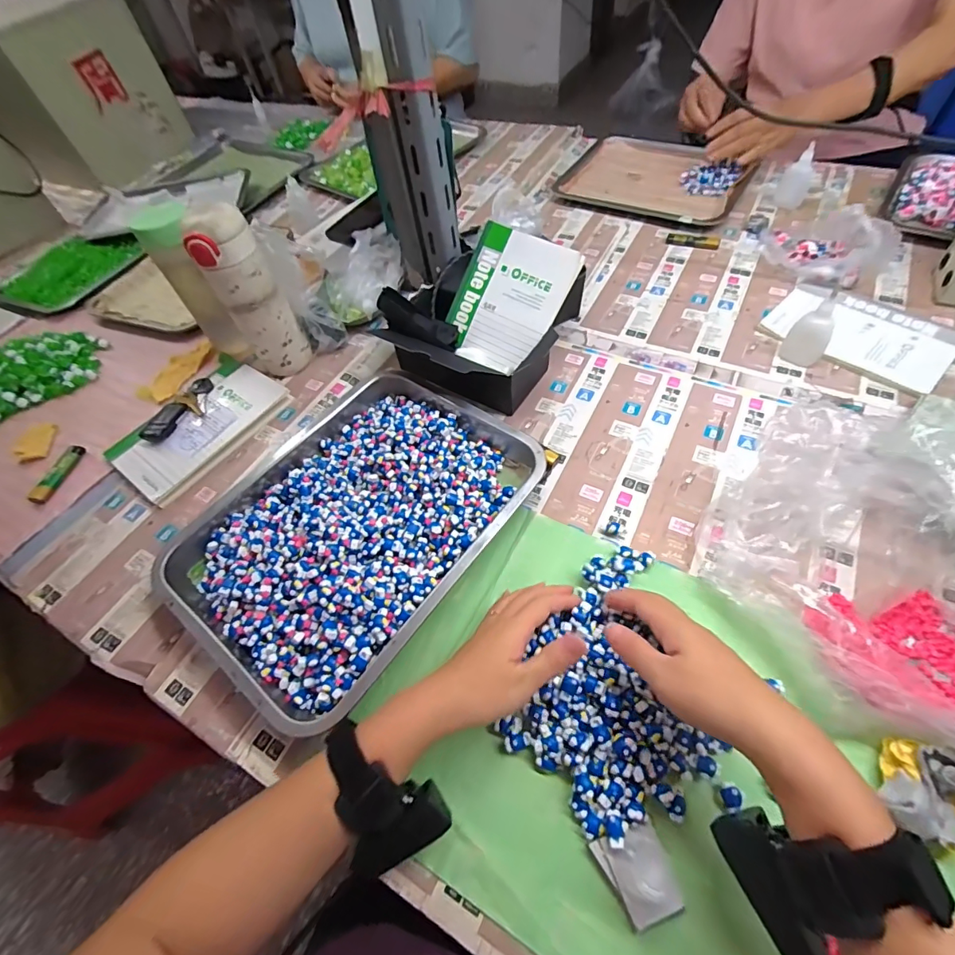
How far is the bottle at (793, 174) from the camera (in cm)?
72.9
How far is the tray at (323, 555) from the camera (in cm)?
46.5
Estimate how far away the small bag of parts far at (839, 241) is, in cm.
66.0
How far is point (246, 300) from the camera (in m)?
0.505
